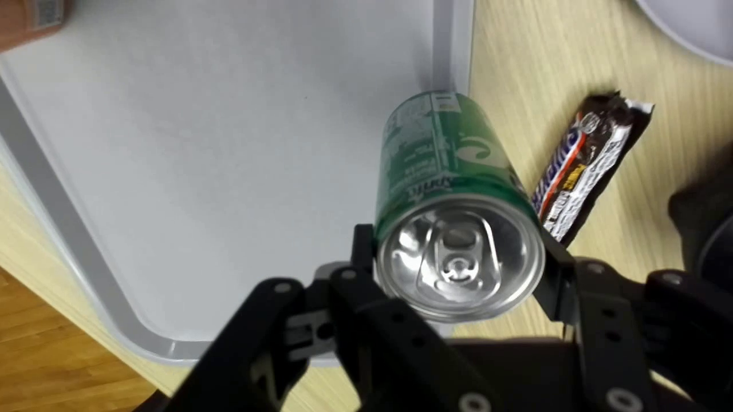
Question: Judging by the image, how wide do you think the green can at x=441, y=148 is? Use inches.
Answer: Approx. 2 in

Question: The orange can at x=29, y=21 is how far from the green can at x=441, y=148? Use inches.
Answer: Approx. 8 in

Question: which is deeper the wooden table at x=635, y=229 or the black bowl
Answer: The wooden table

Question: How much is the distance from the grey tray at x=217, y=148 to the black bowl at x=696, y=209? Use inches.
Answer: Approx. 12 in

